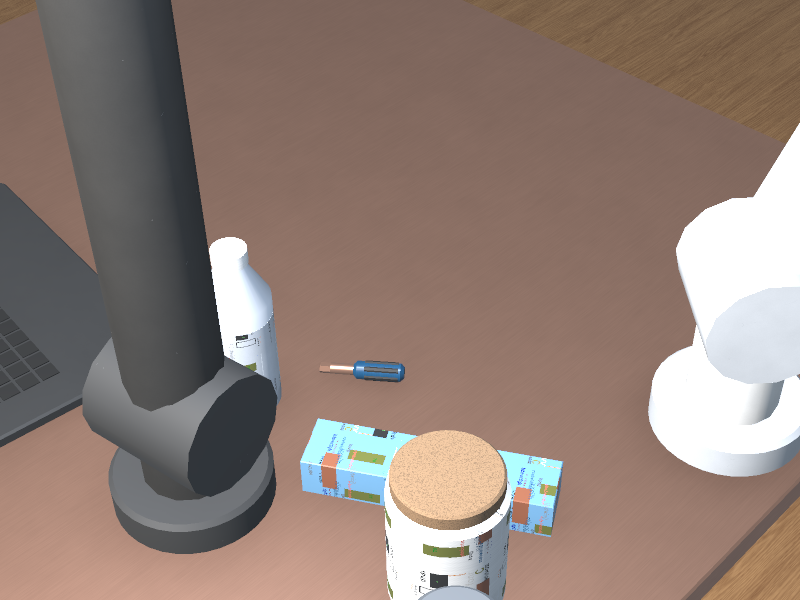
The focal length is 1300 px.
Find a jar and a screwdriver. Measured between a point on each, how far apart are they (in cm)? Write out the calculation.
Jar: at (446, 516), depth ≈ 86.8 cm
Screwdriver: at (367, 370), depth ≈ 113.9 cm
Offset in the image plane ≈ 10.2 cm
Depth offset = 113.9 − 86.8 = 27.1 cm
Total distance = √(offset in the image plane² + depth offset²) = √(10.2² + 27.1²) = 29.0 cm
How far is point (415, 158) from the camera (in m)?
1.407
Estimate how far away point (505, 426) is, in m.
1.107
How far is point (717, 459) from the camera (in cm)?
104.8
